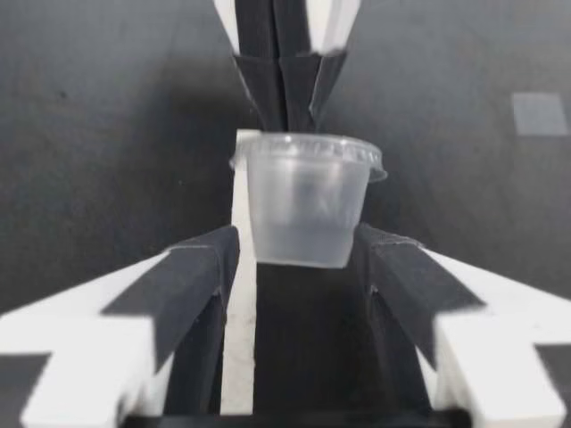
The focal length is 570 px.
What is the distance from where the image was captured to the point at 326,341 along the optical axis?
0.168 meters

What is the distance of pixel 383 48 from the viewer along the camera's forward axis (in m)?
0.213

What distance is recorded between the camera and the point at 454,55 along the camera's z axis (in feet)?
0.701

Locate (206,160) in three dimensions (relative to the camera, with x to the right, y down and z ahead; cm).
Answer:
(-3.2, -1.7, 19.0)

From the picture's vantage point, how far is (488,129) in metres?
0.201

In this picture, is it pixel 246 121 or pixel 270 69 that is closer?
pixel 270 69

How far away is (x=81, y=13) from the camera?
0.212 m

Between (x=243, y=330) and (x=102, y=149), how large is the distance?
0.255ft

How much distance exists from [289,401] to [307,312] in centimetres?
2.6

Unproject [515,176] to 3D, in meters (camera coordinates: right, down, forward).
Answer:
(0.072, -0.012, 0.194)

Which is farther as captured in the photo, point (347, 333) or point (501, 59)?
point (501, 59)

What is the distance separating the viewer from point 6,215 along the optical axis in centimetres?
17.9

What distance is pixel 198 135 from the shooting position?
194mm

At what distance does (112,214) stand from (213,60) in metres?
0.068

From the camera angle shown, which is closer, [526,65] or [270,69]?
[270,69]

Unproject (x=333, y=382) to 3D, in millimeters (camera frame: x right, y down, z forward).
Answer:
(9, 49, 163)

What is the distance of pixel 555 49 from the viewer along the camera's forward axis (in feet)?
0.715

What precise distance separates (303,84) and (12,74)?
119mm

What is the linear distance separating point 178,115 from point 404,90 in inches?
3.18

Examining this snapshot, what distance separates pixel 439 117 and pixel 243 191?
0.075 meters

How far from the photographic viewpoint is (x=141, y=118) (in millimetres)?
195
